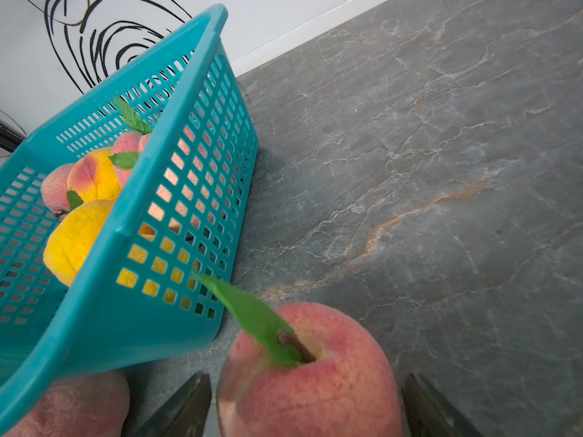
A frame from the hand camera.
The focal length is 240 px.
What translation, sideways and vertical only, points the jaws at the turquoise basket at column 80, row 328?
left by 2.9 inches / up by 0.9 inches
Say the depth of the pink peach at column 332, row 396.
2.9 inches
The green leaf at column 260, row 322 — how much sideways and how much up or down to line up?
left by 0.7 inches / up by 0.7 inches
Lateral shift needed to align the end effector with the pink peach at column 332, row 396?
right by 0.3 inches
